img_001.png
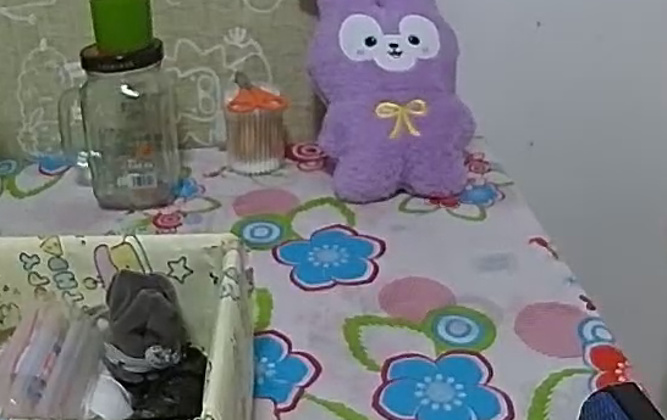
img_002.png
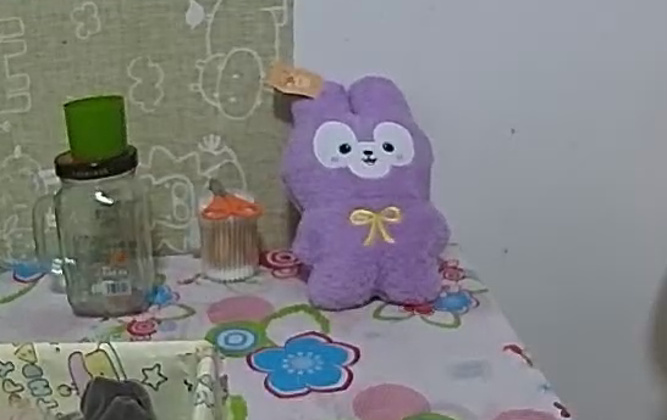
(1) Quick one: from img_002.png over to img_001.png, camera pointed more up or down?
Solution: down
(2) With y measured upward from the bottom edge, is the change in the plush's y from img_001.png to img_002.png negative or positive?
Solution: negative
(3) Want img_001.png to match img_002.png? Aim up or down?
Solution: up
